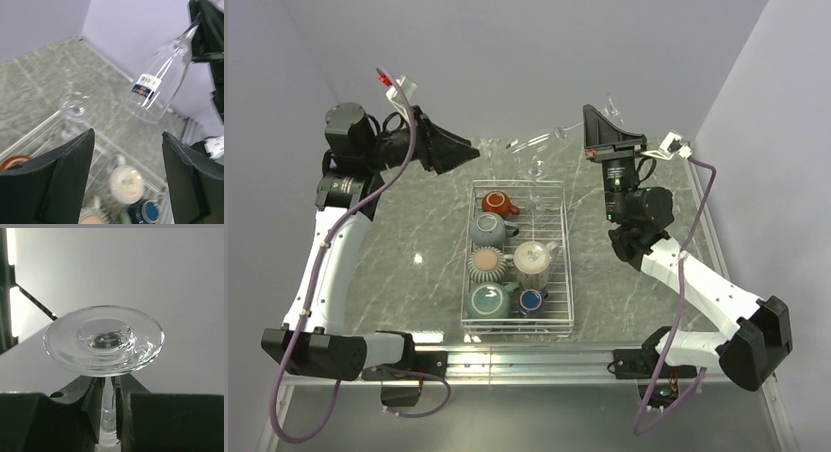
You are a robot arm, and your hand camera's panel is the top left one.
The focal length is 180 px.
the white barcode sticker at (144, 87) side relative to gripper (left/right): right
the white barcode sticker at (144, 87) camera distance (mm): 198
